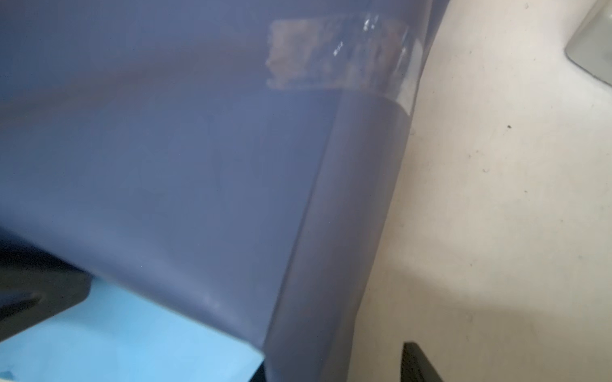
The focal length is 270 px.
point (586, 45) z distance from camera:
114 millimeters
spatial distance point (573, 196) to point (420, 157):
70 millimeters
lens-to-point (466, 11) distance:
151 millimeters
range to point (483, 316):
104 millimeters
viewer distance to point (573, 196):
108 millimeters
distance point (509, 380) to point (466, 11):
177 millimeters
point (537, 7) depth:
141 millimeters
